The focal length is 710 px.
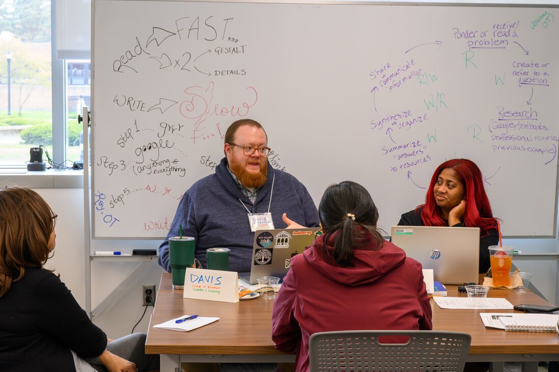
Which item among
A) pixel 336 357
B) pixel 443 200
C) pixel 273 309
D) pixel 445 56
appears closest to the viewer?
pixel 336 357

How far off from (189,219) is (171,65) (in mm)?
915

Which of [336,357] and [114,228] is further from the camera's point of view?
[114,228]

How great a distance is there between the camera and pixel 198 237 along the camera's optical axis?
3.34 metres

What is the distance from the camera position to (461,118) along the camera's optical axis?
3906mm

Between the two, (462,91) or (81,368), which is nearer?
(81,368)

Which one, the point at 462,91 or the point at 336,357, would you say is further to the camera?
the point at 462,91

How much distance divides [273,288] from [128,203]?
144cm

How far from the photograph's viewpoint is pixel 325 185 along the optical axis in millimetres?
3901

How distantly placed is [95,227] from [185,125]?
730 mm

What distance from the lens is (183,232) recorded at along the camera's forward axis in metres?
3.31

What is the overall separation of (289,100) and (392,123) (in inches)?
22.9

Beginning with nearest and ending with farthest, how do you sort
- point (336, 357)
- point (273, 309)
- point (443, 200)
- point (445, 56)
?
point (336, 357)
point (273, 309)
point (443, 200)
point (445, 56)

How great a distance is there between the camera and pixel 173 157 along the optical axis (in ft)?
12.5

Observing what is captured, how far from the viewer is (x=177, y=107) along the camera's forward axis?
12.4 ft

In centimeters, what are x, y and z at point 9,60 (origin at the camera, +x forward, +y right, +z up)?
(429, -160, 74)

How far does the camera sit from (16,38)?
168 inches

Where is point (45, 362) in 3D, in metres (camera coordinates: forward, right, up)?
(1.93, -0.63, -0.48)

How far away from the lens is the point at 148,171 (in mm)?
3809

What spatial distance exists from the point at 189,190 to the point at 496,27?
1908mm

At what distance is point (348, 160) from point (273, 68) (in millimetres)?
641

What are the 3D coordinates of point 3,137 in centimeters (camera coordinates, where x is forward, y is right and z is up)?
(435, -166, 29)

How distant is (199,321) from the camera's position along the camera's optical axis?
224 centimetres
